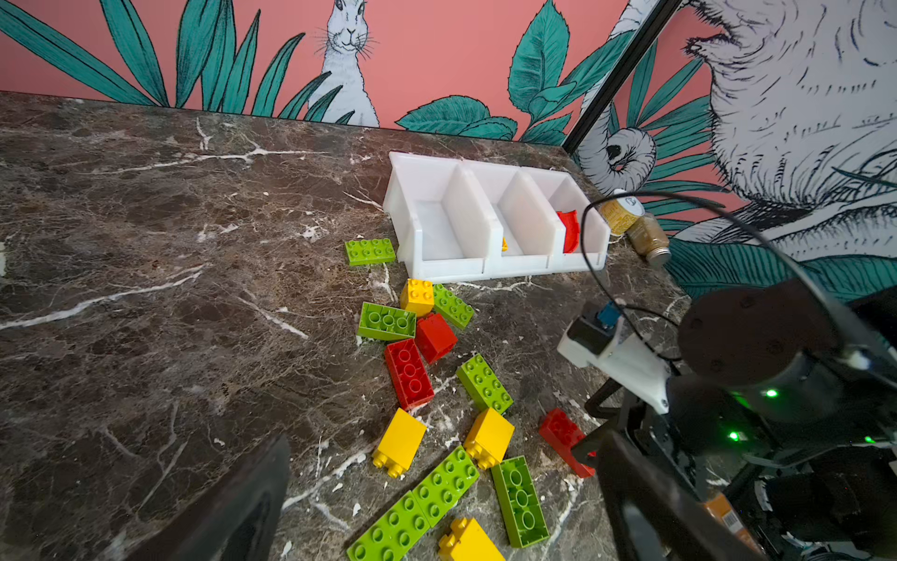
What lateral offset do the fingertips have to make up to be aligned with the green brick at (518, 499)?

Right by 7.9 cm.

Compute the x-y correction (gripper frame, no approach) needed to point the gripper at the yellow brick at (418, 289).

Left by 2.1 cm and down by 10.1 cm.

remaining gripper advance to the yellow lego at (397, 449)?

12.2 cm.

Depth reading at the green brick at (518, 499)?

30.5 cm.

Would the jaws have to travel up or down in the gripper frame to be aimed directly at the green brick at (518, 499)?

Down.

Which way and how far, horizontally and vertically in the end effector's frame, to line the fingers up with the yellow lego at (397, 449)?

Left by 3.5 cm and down by 17.0 cm.

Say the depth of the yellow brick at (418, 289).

37.9 cm.

